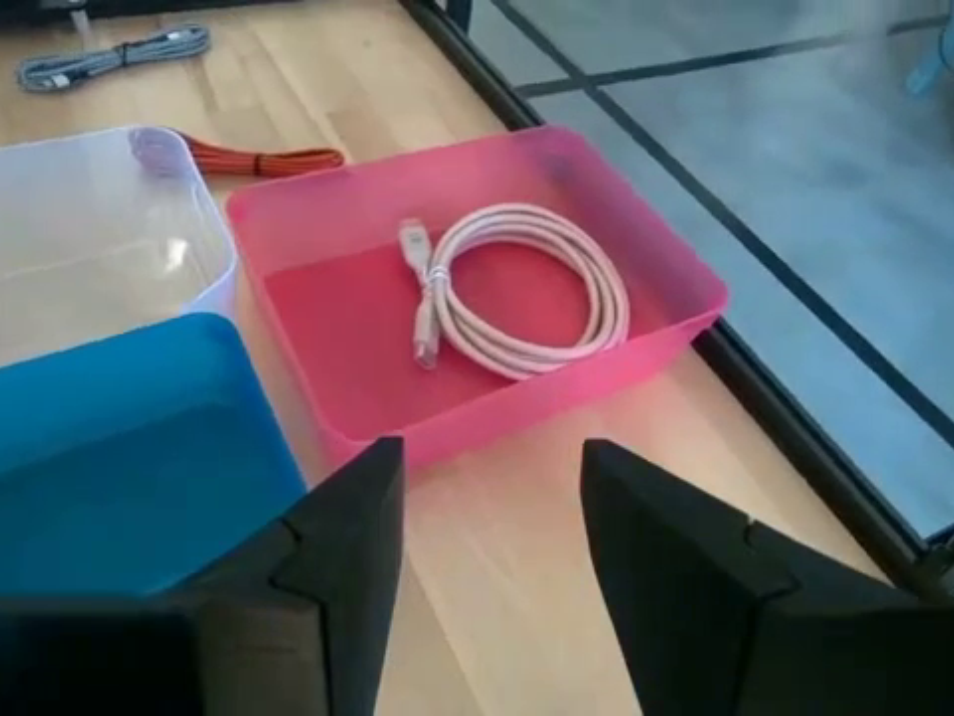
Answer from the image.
Could you check whether the gripper is right or left of the pink bin located at (315, 221) in this image? right
Which is it in the photo: is the pink bin located at (315, 221) up or down from the blue bin located at (72, 474)? up
On the image's horizontal axis, does the blue bin located at (72, 474) fall left or right of the pink bin located at (315, 221)? left
Determine whether a 0.8 metres forward translation of the gripper leaves the fingertips short of the point level with the pink bin located at (315, 221). Return a boolean. false
